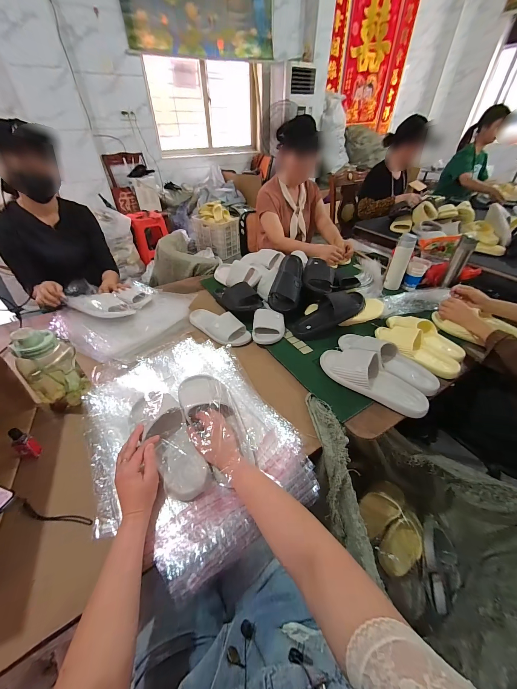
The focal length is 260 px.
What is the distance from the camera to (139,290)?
1066 mm

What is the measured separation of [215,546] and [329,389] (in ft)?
1.452

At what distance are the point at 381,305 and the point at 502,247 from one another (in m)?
0.801

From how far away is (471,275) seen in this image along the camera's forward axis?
3.648 feet

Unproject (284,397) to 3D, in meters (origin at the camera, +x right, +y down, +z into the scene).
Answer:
(0.069, 0.139, 0.690)

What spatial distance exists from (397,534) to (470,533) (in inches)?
10.48

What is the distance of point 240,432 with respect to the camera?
58.3 cm

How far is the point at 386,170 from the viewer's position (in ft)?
5.963

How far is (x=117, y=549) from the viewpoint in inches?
15.52

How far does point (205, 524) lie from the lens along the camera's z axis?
0.460 m

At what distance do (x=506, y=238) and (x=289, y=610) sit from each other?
1.634 meters

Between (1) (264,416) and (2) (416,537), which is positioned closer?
(1) (264,416)

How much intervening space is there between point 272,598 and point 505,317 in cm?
111.3

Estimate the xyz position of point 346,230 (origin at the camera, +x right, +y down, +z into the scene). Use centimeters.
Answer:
(73.2, -94.1, 215.4)

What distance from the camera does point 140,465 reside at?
0.472 meters

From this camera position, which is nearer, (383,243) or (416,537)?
(416,537)

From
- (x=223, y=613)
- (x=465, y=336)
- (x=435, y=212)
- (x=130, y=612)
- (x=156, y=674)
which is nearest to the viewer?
(x=130, y=612)

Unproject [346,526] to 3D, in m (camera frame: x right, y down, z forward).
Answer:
(0.193, 0.400, 0.571)

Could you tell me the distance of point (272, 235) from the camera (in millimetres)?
1472

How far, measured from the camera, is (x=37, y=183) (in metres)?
0.988

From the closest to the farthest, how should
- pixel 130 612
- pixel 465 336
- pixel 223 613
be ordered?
pixel 130 612, pixel 223 613, pixel 465 336

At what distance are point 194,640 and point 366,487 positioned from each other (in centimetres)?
66.4

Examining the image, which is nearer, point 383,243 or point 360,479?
point 360,479
